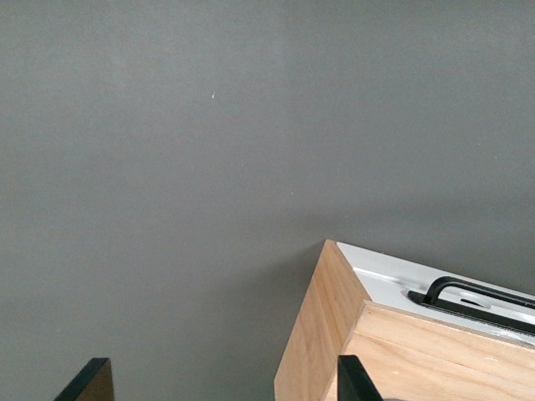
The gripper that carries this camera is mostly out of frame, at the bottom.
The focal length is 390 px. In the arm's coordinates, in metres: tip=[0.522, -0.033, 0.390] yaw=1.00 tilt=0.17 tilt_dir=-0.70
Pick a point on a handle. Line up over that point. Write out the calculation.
Handle: at (445, 281)
Going straight down, the gripper lands at: (249, 206)
Offset right in the image: about 0.210 m
Offset up in the image: about -0.054 m
Image right, in the arm's axes = (cos(yaw), sin(yaw)) = (cos(1.00), sin(1.00)) = (0.540, 0.841)
Image up, in the arm's axes = (-sin(yaw), cos(yaw)) = (-0.841, 0.540)
Move = offset right * image right + offset up * image up = 0.210 * (0.540, 0.841) + (-0.054) * (-0.841, 0.540) = (0.159, 0.147) m
Goal = tip + move = (0.522, -0.033) + (0.159, 0.147) = (0.681, 0.114) m
Distance to move = sqrt(0.159^2 + 0.147^2) = 0.217 m
Lined up before the move (within 0.02 m)? 0.217 >= 0.02, so no
